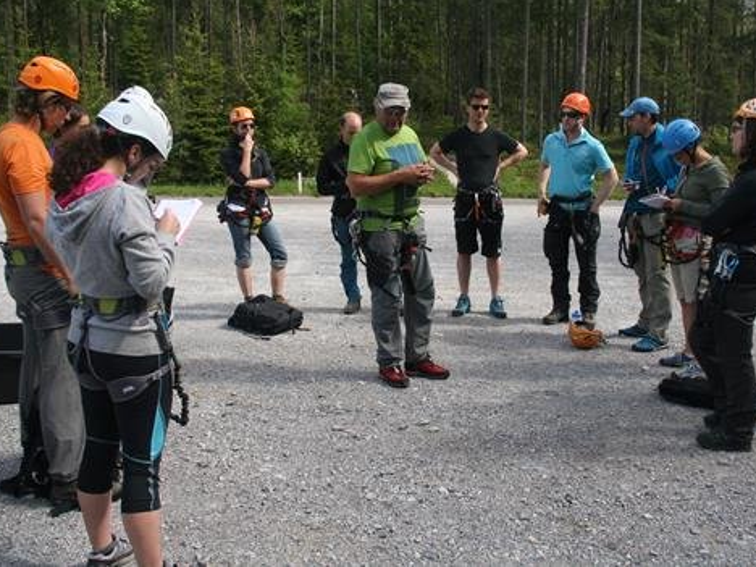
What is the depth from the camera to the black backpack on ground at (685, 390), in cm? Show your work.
Opposite edges: (656, 387), (712, 395)
Real span parallel to the image plane ≈ 36.6 cm
Apparent span = √((712 - 656)² + (395 - 387)²) = 57 px
Focal length ≈ 800 px
Distance from the camera = focal length × real span / apparent span = 800 × 36.6 / 57 = 513.7 cm
